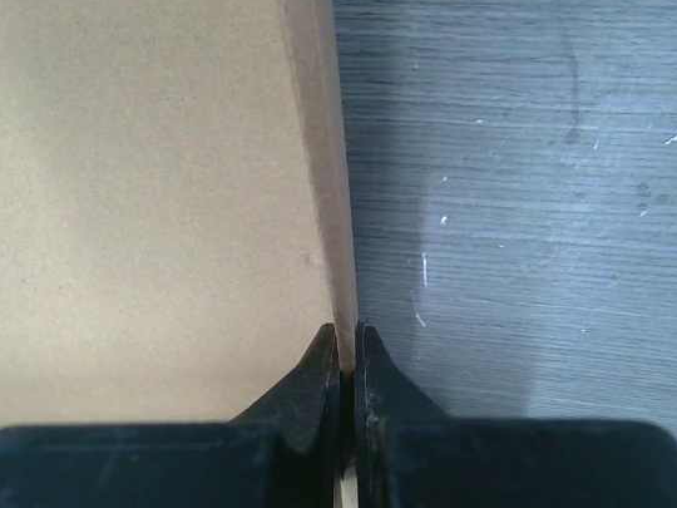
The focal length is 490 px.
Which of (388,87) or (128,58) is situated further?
(388,87)

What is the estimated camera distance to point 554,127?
0.18m

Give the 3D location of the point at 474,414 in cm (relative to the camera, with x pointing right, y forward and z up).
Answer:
(7.0, 24.7, -8.2)

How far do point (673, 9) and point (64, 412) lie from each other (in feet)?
0.88

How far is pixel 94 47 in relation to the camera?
0.13 meters

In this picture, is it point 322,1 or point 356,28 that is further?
point 356,28

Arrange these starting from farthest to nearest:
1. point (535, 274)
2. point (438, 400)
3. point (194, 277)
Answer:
point (438, 400)
point (535, 274)
point (194, 277)

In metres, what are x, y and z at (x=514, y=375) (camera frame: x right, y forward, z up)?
(0.084, 0.231, -0.058)

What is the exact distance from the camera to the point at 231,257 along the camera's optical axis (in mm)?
155

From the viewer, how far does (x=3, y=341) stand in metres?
0.19

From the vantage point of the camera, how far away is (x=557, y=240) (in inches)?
7.74

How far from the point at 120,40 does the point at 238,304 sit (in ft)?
0.27

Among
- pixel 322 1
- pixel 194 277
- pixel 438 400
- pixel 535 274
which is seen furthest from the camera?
pixel 438 400

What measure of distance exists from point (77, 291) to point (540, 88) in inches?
6.90

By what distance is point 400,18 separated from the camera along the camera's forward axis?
172 millimetres

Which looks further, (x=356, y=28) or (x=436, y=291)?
(x=436, y=291)

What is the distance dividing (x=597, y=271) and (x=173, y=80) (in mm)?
173

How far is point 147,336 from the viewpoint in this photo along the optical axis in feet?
0.58

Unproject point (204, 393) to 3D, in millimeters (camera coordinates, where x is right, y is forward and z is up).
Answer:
(-51, 188, -53)

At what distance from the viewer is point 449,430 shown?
0.03 metres

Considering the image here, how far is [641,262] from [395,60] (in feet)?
0.41

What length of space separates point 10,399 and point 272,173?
6.16 inches

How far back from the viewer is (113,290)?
6.54 inches
